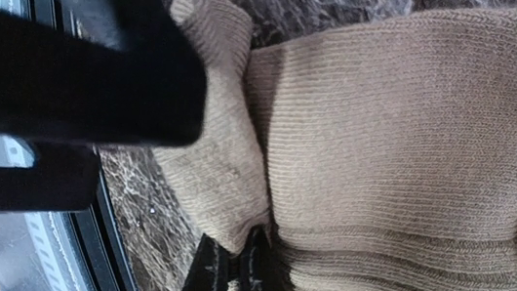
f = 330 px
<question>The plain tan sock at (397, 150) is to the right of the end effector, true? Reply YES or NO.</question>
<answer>YES</answer>
